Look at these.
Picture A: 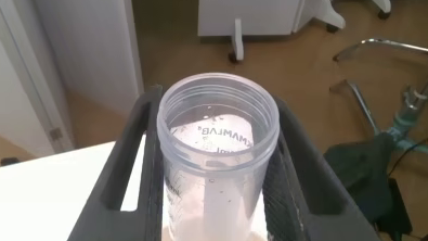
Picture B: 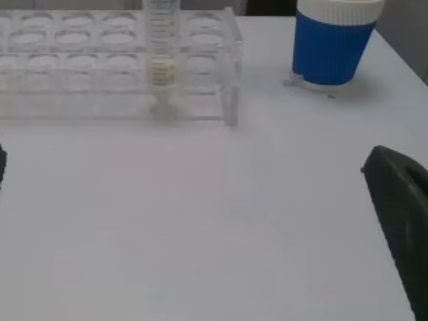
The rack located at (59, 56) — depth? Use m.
0.38 m

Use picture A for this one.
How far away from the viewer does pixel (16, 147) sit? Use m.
1.17 m

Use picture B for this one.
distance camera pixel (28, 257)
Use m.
0.28 m

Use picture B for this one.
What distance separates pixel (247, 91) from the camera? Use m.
0.47 m

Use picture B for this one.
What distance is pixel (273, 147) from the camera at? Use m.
0.40 m

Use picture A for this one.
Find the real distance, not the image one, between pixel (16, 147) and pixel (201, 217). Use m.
1.26 m

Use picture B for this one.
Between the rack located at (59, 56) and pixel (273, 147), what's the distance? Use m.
0.19 m

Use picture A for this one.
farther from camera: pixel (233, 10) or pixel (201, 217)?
pixel (233, 10)

